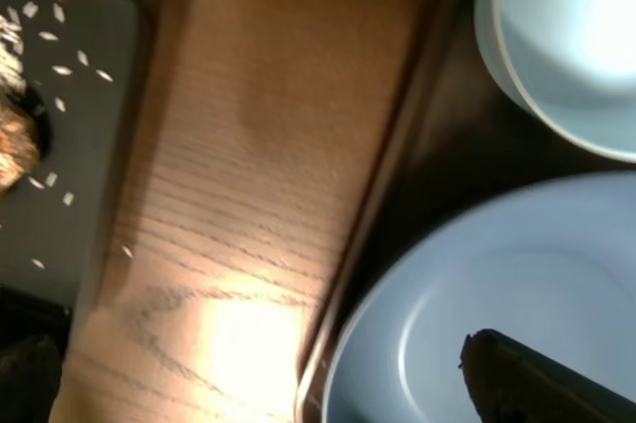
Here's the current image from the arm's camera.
The lateral shift required before the jaws line up with the plate at (552, 268) is 0.137 meters to the right.
To line up on the light-blue bowl at (578, 24), the camera view shows the gripper should go up.
In the photo, the light-blue bowl at (578, 24) is found to the right of the gripper.
